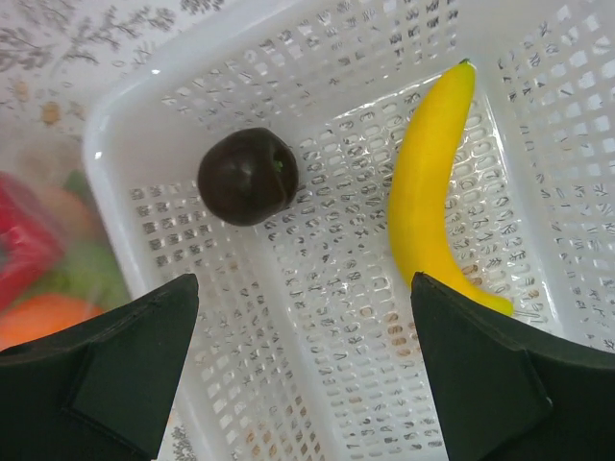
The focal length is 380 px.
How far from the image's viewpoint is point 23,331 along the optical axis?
193 millimetres

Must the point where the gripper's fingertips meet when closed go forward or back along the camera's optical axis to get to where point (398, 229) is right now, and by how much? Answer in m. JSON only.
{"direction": "forward", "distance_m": 0.086}

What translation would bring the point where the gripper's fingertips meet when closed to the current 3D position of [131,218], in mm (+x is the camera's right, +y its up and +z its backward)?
(-96, 28, -58)

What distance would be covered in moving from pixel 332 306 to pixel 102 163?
0.182m

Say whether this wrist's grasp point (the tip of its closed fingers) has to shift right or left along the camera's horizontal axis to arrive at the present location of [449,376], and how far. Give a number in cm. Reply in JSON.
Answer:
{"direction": "right", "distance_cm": 4.2}

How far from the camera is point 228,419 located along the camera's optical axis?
224mm

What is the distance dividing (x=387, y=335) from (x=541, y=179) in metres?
0.148

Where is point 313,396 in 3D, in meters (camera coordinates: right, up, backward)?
(0.005, -0.128, -0.299)

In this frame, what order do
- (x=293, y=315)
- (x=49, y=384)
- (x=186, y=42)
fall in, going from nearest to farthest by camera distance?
(x=49, y=384) < (x=186, y=42) < (x=293, y=315)

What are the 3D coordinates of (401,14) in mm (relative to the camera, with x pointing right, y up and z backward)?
(47, 111, -188)

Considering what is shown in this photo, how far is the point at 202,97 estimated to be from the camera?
211 mm

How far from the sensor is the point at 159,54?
7.36 inches

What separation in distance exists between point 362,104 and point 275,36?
97 mm

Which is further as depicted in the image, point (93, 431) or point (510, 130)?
point (510, 130)

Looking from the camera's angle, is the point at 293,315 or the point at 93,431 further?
the point at 293,315

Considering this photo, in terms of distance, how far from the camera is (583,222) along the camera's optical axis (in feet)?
0.729

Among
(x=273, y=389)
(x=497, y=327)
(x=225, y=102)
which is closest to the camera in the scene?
(x=497, y=327)

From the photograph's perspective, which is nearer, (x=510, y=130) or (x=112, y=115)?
(x=112, y=115)

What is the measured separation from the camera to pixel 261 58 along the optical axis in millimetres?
193

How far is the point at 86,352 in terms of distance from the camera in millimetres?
75

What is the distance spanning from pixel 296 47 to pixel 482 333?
16.5cm

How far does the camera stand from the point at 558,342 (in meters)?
0.082

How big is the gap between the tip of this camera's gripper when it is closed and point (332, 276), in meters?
0.138

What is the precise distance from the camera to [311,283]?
290mm

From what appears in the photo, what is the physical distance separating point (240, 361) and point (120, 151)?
0.147m

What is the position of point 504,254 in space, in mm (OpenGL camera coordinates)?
(133, -14, -254)

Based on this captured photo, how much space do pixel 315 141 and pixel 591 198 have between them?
0.564 feet
